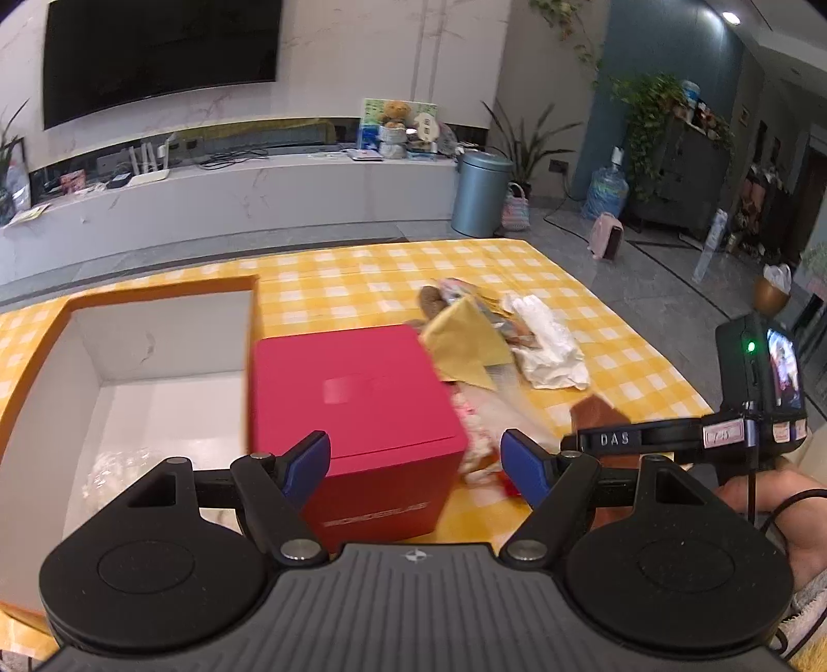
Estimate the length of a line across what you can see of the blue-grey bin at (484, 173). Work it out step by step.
Real size ~ 21.9 cm
Opposite edges: (457, 190), (504, 200)
Size in the image = sqrt((504 - 457)**2 + (200 - 190)**2) = 48 px
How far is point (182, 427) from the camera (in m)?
0.301
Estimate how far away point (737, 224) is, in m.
3.017
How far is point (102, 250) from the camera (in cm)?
126.2
